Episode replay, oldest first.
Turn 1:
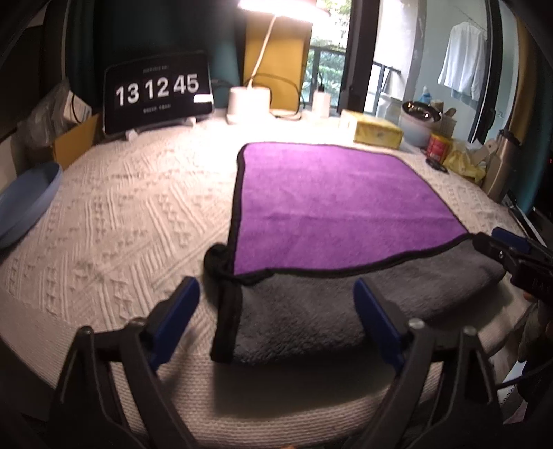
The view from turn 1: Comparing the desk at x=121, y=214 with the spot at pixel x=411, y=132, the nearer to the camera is the desk at x=121, y=214.
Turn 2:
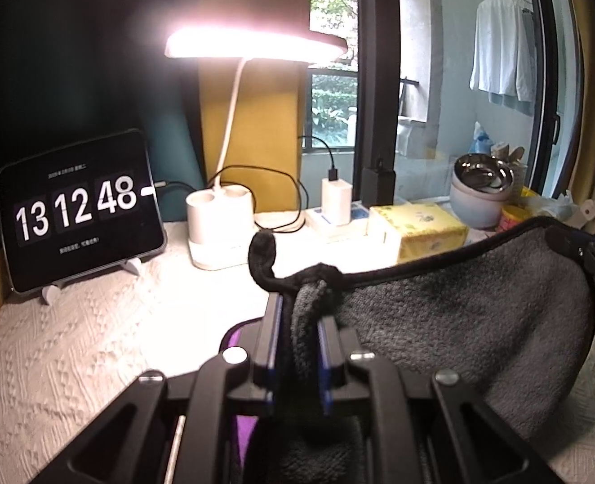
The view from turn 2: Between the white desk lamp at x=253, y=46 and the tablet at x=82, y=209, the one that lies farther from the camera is the tablet.
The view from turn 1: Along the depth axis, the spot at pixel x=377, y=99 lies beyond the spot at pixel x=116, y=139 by one hundred fifty-seven centimetres.
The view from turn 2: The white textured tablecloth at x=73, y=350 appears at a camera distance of nineteen centimetres.
